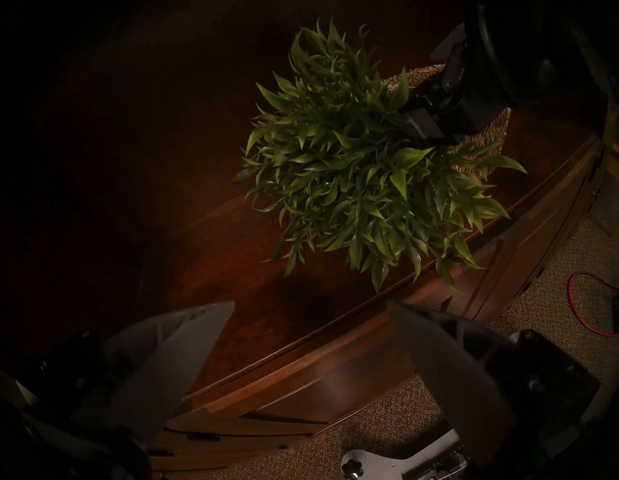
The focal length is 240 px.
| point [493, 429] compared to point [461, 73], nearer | Point [493, 429]. |
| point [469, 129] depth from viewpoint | 119 millimeters. |
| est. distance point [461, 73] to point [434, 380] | 156 millimeters. |
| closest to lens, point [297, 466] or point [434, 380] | Point [434, 380]. |
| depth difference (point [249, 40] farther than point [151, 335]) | 197 millimeters. |
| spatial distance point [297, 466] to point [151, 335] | 974 millimeters. |
